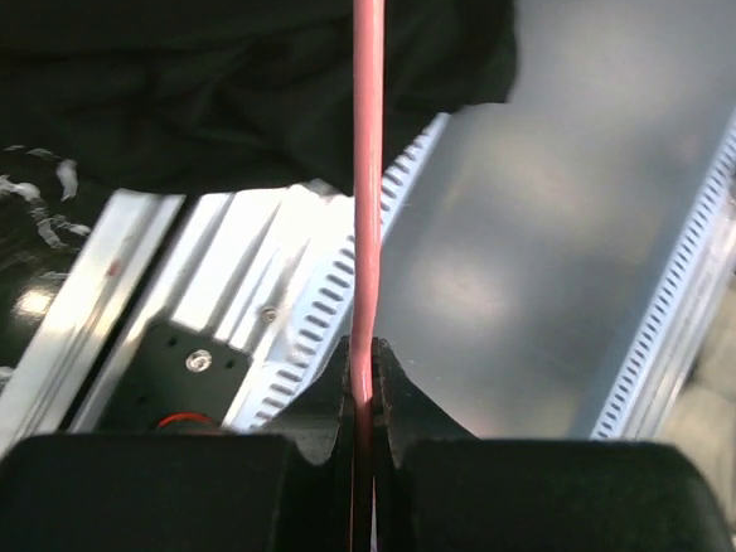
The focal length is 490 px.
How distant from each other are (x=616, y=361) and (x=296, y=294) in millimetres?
374

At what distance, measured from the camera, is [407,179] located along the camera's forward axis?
1.229 feet

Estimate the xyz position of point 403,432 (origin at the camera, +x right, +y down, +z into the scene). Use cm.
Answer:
(0.6, 2.4, 7.6)

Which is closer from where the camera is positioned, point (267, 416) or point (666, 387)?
point (267, 416)

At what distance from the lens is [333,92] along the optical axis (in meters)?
0.29

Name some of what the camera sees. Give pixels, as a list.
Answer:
- pink wire [368, 163]

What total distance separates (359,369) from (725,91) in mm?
634

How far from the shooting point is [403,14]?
28.9 cm

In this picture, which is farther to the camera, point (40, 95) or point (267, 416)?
point (267, 416)

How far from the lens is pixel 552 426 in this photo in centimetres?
49.3

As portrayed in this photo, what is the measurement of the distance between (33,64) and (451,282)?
311 millimetres

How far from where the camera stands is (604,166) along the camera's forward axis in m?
0.47

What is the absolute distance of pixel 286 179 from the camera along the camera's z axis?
31.8 cm

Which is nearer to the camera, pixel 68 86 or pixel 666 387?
pixel 68 86

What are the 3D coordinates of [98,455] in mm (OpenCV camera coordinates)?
(-18, 12, 33)

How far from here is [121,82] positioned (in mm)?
274

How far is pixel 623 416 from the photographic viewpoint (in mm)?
547
